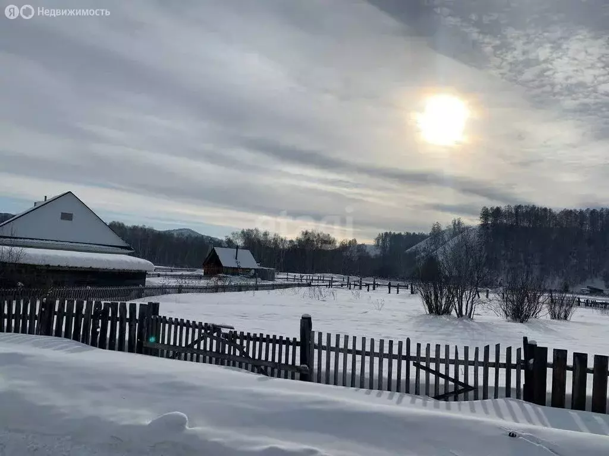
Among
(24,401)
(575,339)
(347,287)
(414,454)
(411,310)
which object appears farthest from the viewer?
(347,287)

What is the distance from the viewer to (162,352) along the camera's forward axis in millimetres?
9359

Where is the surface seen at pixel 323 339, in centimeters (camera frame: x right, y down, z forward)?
(58, 333, 1230)

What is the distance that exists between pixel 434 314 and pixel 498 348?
1372 centimetres

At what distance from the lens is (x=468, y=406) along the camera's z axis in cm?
626

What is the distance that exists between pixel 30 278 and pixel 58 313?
1424cm

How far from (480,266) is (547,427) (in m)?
17.0

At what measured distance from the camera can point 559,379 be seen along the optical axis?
21.2ft

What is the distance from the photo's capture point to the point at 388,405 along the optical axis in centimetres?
557

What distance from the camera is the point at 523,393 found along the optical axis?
6.71m

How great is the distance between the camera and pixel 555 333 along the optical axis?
15.7 meters

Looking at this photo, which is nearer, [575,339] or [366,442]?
[366,442]

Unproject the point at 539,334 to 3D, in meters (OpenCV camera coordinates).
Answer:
(8.55, 3.89, 14.99)

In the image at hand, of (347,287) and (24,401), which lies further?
(347,287)

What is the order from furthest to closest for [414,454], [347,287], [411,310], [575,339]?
1. [347,287]
2. [411,310]
3. [575,339]
4. [414,454]

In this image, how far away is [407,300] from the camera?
104ft

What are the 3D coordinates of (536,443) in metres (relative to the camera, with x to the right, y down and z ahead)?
(2.57, 2.39, 4.55)

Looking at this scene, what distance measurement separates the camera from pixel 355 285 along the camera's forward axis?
1897 inches

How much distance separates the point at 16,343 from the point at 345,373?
728 cm

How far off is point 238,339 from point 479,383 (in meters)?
4.89

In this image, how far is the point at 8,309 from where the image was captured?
36.5ft

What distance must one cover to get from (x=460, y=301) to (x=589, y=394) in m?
12.5

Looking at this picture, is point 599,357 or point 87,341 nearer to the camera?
point 599,357
